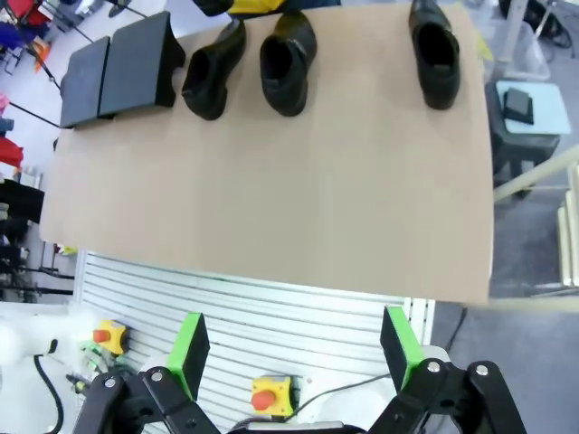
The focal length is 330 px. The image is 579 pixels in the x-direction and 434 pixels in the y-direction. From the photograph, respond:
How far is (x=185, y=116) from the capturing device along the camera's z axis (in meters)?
0.69

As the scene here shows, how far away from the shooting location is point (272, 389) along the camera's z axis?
595 millimetres

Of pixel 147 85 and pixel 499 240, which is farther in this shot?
pixel 499 240

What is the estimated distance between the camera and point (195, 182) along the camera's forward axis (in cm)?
65.0

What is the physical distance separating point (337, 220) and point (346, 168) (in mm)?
90

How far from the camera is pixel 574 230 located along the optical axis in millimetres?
750

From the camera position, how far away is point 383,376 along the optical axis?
582mm

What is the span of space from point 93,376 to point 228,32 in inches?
39.66

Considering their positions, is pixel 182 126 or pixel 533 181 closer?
pixel 182 126

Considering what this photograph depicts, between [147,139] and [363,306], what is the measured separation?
61.6 centimetres

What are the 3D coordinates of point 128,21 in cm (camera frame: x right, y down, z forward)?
(-152.2, -189.7, 242.4)

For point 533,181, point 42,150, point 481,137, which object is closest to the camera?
point 481,137

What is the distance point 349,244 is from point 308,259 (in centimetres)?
7.3

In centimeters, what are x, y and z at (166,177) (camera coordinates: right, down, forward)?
(-27.2, -9.9, 68.1)

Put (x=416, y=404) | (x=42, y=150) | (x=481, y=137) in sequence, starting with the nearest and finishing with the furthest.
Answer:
1. (x=416, y=404)
2. (x=481, y=137)
3. (x=42, y=150)

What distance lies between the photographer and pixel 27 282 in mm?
2280

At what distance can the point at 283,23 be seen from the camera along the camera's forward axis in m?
0.59

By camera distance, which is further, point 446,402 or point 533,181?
point 533,181

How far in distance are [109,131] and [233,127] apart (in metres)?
0.41

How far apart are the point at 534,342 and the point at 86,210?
1724 millimetres

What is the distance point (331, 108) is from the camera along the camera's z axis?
58.0cm

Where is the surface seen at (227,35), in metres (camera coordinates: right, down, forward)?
(-0.139, -0.412, 0.636)

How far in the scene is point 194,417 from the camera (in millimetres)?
85
